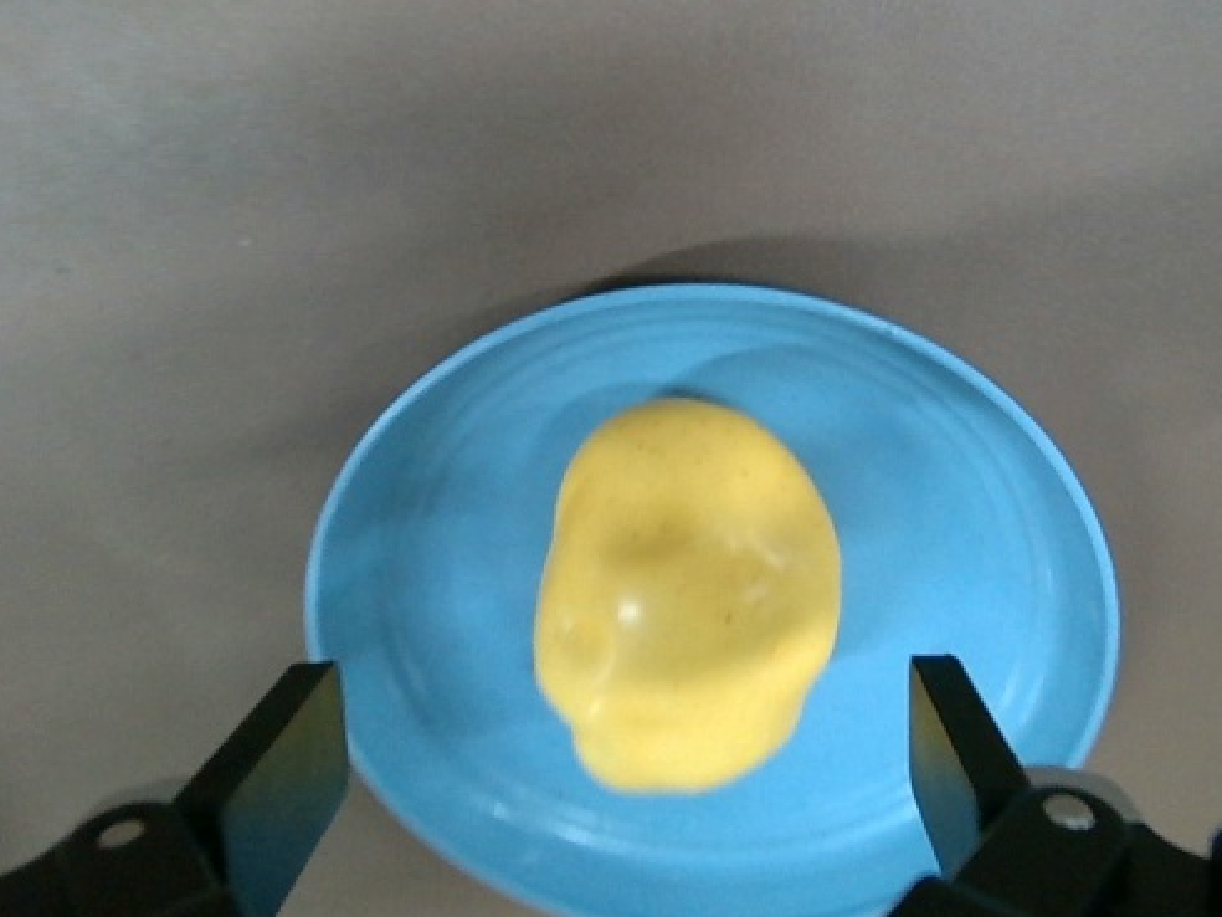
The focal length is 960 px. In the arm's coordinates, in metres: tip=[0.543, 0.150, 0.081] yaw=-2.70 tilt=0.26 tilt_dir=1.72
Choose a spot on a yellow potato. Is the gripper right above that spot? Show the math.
Yellow potato: at (689, 610)
Going straight down, the gripper lands at: (649, 560)
Error right in the image ≈ 0.009 m
Error up in the image ≈ -0.009 m
Image right, in the arm's axes = (cos(yaw), sin(yaw)) = (cos(-2.70), sin(-2.70)) = (-0.904, -0.427)
Image up, in the arm's axes = (-sin(yaw), cos(yaw)) = (0.427, -0.904)
Move = error right × image right + error up × image up = 0.009 × (-0.904, -0.427) + (-0.009) × (0.427, -0.904) = (-0.012, 0.004) m
New position = tip + move = (0.543, 0.150) + (-0.012, 0.004) = (0.531, 0.154) m
Distance to move = √((-0.012)² + 0.004²) = 0.013 m
Lined up (within 0.02 m)? 0.013 < 0.02, so yes
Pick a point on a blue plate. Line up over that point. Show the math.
Blue plate: at (974, 555)
Going straight down, the gripper lands at: (649, 560)
Error right in the image ≈ 0.077 m
Error up in the image ≈ -0.026 m
Image right, in the arm's axes = (cos(yaw), sin(yaw)) = (cos(-2.70), sin(-2.70)) = (-0.904, -0.427)
Image up, in the arm's axes = (-sin(yaw), cos(yaw)) = (0.427, -0.904)
Move = error right × image right + error up × image up = 0.077 × (-0.904, -0.427) + (-0.026) × (0.427, -0.904) = (-0.081, -0.009) m
New position = tip + move = (0.543, 0.150) + (-0.081, -0.009) = (0.462, 0.141) m
Distance to move = √((-0.081)² + (-0.009)²) = 0.081 m
Lined up before moving (within 0.02 m)? 0.081 ≥ 0.02, so no
